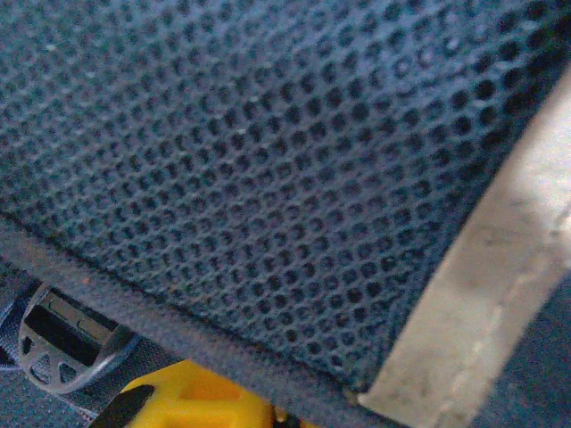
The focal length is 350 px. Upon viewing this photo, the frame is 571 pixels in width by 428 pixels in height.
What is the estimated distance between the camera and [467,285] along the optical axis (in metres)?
0.054

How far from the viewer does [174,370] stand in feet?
0.229

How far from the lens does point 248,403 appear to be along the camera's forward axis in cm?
5.9

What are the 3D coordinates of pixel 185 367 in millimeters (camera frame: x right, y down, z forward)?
(-20, 31, 71)

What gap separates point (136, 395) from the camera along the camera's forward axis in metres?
0.061

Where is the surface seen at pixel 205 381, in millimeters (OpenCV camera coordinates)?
(-16, 33, 71)

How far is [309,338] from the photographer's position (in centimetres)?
6.9

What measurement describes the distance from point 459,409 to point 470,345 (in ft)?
0.034

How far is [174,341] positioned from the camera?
0.232 feet

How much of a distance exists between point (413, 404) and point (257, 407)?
0.026m

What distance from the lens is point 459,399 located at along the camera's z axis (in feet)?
0.182

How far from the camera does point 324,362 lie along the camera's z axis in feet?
0.236

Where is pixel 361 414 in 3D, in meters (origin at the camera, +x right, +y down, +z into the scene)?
(0.013, 0.033, 0.058)

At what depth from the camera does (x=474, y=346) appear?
5.5 cm
